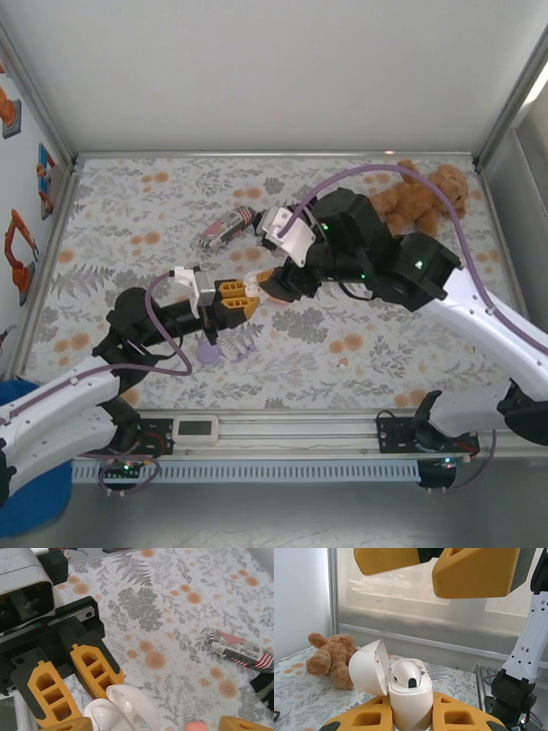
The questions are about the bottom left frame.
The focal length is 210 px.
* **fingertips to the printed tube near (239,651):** 17 in
